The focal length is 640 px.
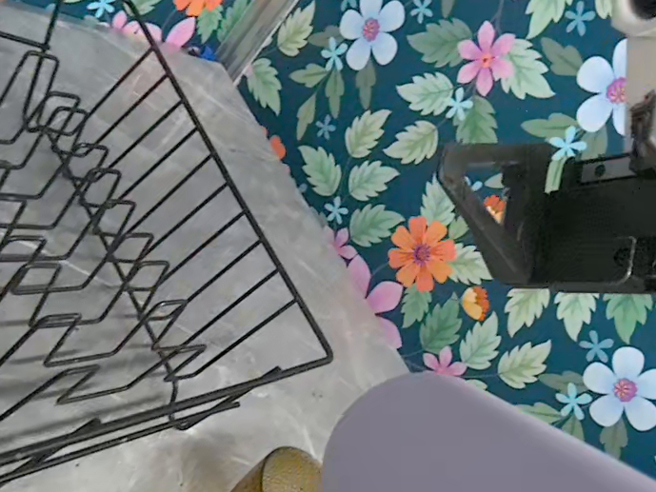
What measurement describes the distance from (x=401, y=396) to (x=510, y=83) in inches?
25.95

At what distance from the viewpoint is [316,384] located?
61.6cm

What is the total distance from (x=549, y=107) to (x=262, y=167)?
334mm

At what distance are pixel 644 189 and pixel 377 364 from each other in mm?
453

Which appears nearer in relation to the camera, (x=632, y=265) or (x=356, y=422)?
(x=356, y=422)

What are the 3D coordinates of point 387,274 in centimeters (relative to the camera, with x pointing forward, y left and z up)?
(85.2, -7.5, -4.2)

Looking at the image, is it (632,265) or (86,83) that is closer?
(632,265)

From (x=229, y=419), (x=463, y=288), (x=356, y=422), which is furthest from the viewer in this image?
(x=463, y=288)

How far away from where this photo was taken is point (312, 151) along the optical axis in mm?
904

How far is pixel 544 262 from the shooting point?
1.065ft

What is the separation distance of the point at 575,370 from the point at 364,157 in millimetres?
363

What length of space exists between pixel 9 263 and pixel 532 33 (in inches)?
23.05

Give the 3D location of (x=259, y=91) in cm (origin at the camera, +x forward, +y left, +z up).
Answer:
(94.2, 10.1, 19.5)

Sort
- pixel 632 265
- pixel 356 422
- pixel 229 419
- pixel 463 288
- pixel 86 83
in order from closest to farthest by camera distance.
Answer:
pixel 356 422
pixel 632 265
pixel 229 419
pixel 86 83
pixel 463 288

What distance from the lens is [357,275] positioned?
34.38 inches

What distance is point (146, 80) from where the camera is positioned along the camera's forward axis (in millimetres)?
727

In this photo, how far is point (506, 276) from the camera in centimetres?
32.5

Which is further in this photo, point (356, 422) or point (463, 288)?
point (463, 288)

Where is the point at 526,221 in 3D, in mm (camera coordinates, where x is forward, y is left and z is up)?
(326, -97, 9)

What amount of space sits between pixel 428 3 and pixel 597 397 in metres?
0.474

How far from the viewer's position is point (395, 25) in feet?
2.736

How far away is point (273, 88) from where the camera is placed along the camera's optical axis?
93.0 centimetres

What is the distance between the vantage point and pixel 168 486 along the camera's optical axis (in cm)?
42.1
